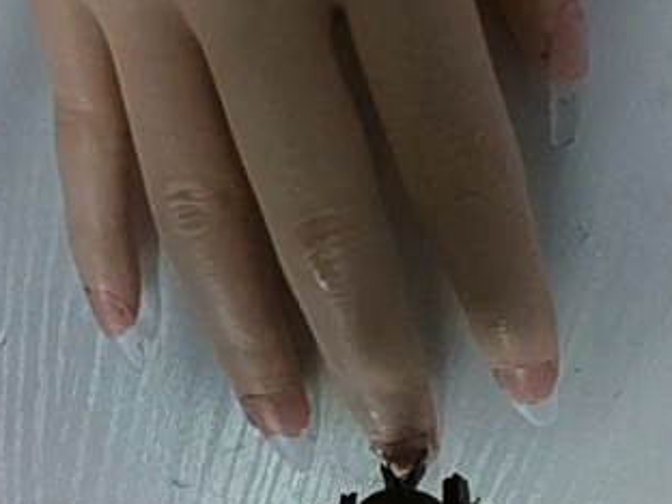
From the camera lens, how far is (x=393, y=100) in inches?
3.85

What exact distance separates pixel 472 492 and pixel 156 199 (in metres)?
0.082

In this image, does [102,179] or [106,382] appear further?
[106,382]

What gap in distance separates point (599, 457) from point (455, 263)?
60 millimetres

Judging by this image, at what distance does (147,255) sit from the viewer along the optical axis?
125 mm

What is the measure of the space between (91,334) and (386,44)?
79 millimetres

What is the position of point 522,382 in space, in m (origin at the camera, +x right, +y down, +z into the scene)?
(0.030, 0.022, 0.117)

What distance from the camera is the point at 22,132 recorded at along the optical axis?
12.6 cm

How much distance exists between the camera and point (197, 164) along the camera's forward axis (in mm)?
105

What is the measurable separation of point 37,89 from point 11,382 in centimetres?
5.8

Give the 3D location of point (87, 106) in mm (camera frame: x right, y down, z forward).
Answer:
(-38, -21, 108)

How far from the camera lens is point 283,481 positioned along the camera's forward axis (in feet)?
0.461

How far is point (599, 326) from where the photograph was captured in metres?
0.130

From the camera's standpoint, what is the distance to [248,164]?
10.3cm

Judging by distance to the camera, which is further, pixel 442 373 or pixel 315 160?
pixel 442 373

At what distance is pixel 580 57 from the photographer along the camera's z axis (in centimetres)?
10.9

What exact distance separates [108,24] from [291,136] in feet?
0.102

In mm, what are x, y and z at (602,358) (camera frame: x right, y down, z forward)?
(49, 21, 132)

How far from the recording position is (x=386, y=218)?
106 mm

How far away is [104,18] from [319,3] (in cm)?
3.2

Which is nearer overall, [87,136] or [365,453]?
[87,136]
